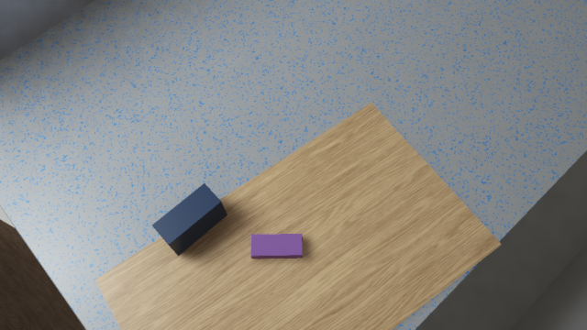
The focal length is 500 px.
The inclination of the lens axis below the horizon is 65°.
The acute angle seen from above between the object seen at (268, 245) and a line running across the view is 0°.
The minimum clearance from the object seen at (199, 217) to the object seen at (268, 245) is 7 cm.
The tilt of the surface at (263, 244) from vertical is 90°.
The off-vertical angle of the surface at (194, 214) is 89°.
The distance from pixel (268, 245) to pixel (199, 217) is 14 cm.
